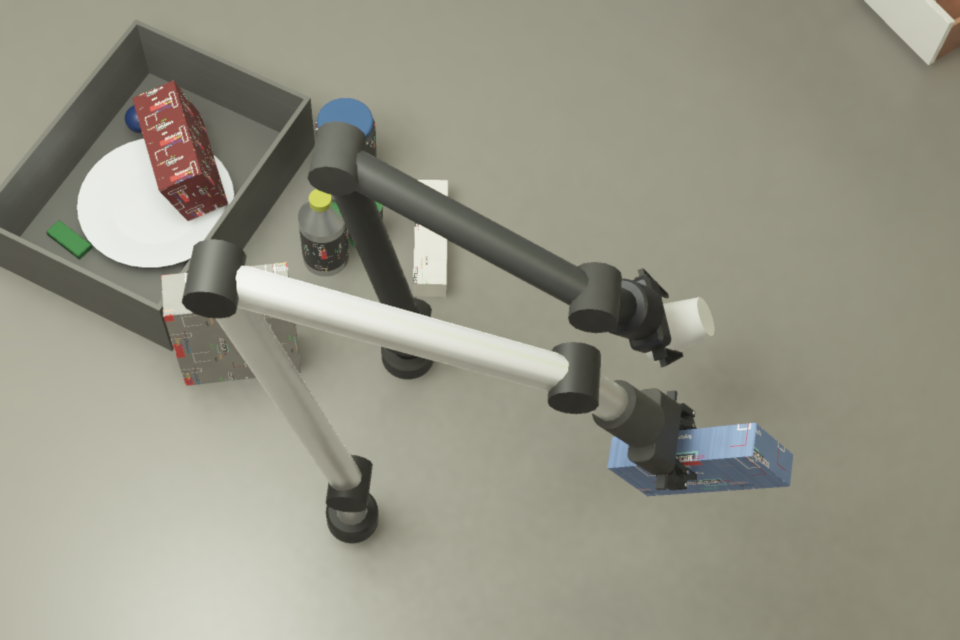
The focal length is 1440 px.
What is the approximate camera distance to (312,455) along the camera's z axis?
66.38 inches

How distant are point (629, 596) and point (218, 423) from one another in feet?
1.977

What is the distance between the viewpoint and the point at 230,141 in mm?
2193

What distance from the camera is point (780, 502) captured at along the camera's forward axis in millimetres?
1957

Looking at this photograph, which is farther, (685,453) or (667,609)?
(667,609)

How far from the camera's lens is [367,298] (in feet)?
6.817

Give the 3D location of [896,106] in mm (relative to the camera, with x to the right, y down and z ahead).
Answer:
(660, -338, 2284)

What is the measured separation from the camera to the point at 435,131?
2.222 meters

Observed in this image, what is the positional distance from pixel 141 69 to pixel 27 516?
72.3 centimetres

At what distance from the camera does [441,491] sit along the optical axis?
1943 millimetres

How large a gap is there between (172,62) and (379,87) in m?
0.318

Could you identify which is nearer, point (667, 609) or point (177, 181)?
point (667, 609)

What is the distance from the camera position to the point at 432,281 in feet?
6.732

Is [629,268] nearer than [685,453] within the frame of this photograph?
No

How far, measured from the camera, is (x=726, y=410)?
79.47 inches

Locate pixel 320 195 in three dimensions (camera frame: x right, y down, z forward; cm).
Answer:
(-21.8, -17.0, 197.1)

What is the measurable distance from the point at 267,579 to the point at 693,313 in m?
0.649
